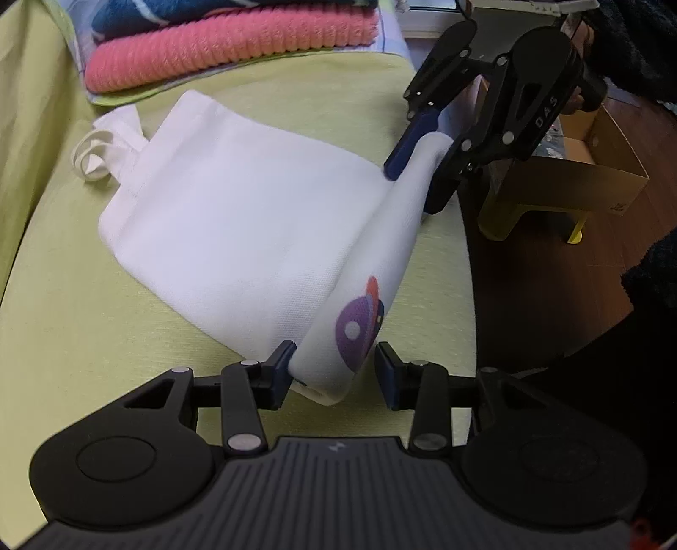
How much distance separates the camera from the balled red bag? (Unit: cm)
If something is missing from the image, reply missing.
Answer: missing
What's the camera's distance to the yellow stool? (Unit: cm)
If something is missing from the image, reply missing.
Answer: 55.4 cm, roughly.
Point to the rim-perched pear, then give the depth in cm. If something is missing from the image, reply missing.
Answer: missing
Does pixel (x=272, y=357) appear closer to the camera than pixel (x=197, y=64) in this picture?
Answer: yes
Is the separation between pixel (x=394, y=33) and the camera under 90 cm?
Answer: yes
